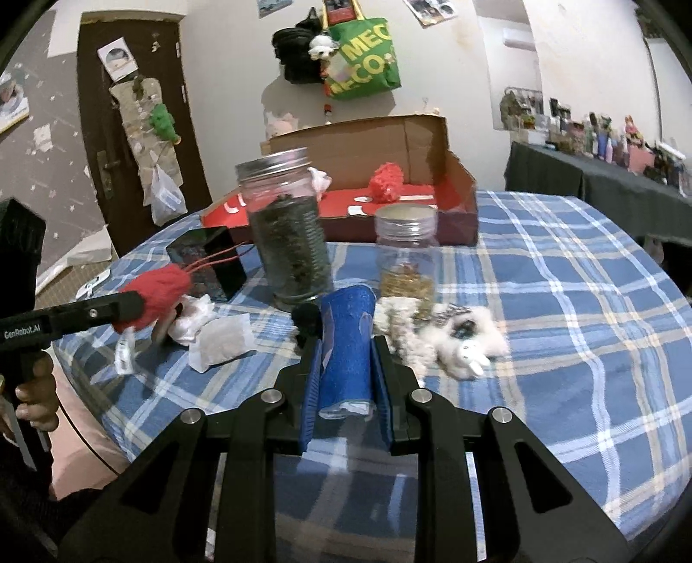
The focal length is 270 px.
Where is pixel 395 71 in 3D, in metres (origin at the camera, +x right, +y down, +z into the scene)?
(0.218, -0.865, 0.870)

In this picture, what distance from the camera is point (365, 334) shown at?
11.7 centimetres

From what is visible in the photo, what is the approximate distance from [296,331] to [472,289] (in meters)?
0.149

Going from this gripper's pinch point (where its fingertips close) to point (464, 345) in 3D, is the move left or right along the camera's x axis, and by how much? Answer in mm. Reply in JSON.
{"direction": "right", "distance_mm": 68}

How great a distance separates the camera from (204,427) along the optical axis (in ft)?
0.203

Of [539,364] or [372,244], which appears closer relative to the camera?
[539,364]

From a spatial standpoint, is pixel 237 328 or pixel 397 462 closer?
pixel 397 462

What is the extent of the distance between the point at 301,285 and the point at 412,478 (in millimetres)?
158

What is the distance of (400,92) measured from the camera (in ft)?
3.408

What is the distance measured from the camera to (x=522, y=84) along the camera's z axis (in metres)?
0.811

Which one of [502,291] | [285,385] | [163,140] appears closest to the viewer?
[285,385]

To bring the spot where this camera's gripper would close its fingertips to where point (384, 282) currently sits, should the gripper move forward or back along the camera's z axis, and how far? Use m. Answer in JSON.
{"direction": "forward", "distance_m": 0.053}

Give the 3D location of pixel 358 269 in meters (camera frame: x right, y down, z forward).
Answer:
(0.015, -0.007, 0.261)

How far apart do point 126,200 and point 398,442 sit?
1530mm

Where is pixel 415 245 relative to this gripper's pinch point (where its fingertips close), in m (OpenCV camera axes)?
(0.043, -0.055, 0.032)

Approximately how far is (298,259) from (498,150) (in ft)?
4.312

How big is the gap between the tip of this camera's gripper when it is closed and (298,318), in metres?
0.052

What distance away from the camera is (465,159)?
113.2cm

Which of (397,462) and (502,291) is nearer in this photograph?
(397,462)

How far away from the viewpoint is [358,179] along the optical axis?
1.671ft

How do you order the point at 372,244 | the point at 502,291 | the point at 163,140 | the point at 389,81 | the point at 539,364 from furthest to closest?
the point at 163,140
the point at 389,81
the point at 372,244
the point at 502,291
the point at 539,364

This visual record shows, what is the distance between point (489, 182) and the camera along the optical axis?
1.154 m

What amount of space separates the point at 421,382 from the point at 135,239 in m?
1.500

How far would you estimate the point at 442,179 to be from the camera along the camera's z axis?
460mm

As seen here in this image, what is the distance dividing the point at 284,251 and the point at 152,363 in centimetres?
15.7

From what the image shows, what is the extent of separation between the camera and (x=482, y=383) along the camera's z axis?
13.3 cm

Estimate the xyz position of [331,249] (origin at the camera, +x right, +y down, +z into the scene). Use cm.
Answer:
(-1.4, -2.9, 29.2)
